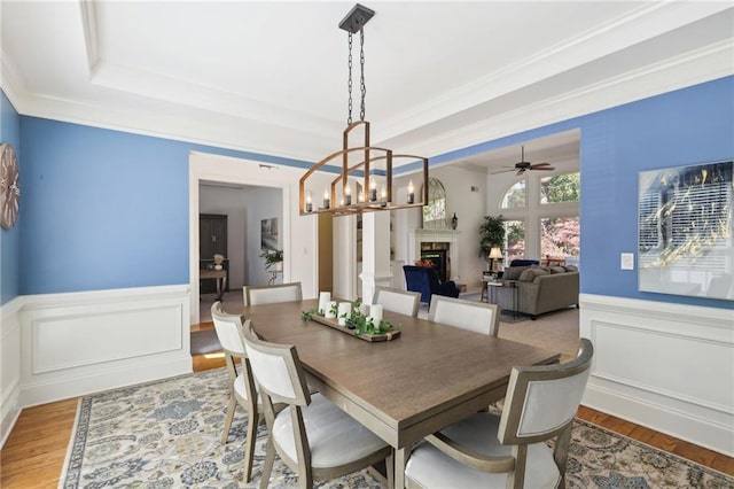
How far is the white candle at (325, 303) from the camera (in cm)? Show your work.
Edges: (325, 291), (323, 314)
Physical span ≈ 16.9 cm
Span in pixels = √((325 − 323)² + (314 − 291)²) = 23 px
Focal length ≈ 350 px
Distance from the camera = focal length × physical span ÷ span in pixels = 350 × 16.9 ÷ 23 = 257.2 cm
